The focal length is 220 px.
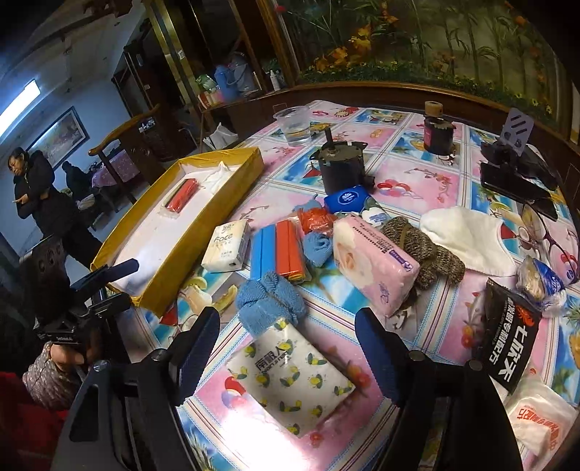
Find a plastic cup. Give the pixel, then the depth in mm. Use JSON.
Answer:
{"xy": [294, 125], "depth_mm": 404}

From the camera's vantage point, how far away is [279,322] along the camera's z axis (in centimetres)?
15.6

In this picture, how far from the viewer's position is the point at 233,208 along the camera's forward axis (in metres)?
0.332

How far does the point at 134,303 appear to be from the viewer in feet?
0.676

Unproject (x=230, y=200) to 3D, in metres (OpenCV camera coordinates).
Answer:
(-0.084, -0.075, 0.320)

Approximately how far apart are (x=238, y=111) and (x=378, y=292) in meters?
1.843

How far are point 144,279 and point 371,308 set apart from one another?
0.996 feet

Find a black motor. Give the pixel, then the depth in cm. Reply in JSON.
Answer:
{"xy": [341, 167], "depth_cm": 24.4}

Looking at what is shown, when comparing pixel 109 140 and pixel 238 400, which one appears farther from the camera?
pixel 109 140

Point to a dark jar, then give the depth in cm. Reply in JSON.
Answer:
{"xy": [439, 130], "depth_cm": 26.9}

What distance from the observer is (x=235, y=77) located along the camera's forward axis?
52.28 inches

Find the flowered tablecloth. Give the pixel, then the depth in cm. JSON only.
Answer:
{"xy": [406, 181], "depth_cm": 27.4}

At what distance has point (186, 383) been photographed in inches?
2.62

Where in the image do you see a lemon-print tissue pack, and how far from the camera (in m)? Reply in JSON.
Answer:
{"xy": [290, 380], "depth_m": 0.133}

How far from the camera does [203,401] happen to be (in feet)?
0.513

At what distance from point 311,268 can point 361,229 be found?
3.01 inches

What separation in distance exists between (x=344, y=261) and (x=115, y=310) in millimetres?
226

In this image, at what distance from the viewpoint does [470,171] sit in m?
0.253

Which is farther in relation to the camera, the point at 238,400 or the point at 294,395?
the point at 238,400

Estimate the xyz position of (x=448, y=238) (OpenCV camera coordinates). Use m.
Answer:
(0.157, -0.011, 0.174)

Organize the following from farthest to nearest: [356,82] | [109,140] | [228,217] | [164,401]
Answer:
[356,82] > [109,140] > [228,217] > [164,401]

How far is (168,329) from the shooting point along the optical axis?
219 mm

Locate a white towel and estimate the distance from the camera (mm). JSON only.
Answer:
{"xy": [468, 236], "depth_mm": 166}
